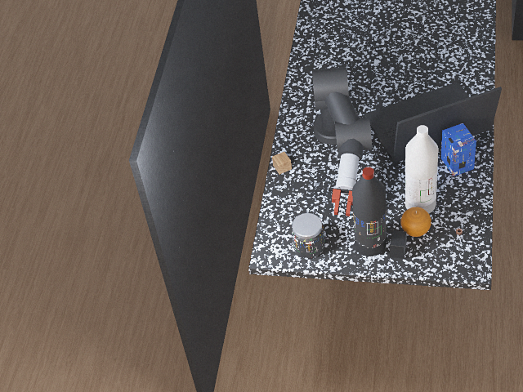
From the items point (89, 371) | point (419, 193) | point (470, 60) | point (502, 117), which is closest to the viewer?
point (419, 193)

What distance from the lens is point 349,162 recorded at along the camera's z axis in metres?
2.967

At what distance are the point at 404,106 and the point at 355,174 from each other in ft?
1.363

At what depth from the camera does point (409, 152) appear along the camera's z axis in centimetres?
284.2

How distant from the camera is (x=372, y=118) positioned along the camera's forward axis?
325.5 cm

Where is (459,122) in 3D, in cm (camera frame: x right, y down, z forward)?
(58.0, -21.4, 308.6)

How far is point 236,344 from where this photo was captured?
383.4cm

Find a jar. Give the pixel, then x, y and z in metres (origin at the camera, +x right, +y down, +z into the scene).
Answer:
(308, 235), at (0.128, 0.108, 2.874)

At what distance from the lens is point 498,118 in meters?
4.419

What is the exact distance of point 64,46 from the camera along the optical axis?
196.15 inches

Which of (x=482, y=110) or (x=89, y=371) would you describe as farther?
(x=89, y=371)

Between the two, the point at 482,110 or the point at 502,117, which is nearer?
the point at 482,110

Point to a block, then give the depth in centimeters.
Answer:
(398, 244), 288.1 centimeters

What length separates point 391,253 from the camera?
2911 millimetres

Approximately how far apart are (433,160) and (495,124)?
164.9cm

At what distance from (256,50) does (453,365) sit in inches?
56.83

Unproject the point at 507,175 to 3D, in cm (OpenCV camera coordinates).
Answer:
(98.2, -8.0, 421.4)

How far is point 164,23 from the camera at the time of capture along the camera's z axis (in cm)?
502.1

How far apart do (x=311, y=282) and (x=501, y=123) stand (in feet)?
3.634
